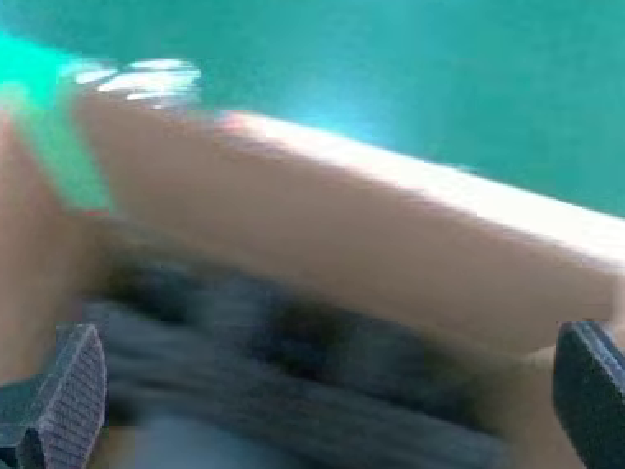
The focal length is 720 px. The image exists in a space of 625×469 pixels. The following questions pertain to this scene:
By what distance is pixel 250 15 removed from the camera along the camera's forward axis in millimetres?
514

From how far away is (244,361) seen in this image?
14.77 inches

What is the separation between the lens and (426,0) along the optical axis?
52.1cm

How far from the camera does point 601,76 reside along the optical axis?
509mm
